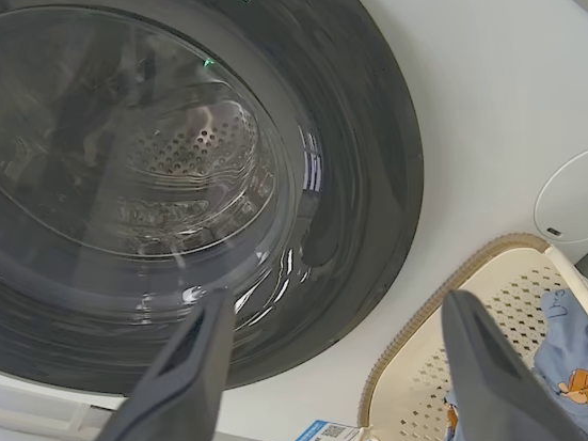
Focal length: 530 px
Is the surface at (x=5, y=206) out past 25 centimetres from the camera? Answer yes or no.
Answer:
yes
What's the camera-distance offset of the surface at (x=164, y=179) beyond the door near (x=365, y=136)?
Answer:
approx. 11.2 centimetres
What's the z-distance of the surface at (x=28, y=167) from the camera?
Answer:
approx. 43.8 centimetres
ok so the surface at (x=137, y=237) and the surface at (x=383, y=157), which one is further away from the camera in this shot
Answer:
the surface at (x=137, y=237)
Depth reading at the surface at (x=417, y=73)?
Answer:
approx. 36.9 centimetres
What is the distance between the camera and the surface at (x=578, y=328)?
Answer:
approx. 38.8 centimetres
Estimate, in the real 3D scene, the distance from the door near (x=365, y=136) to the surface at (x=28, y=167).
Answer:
approx. 27.5 centimetres
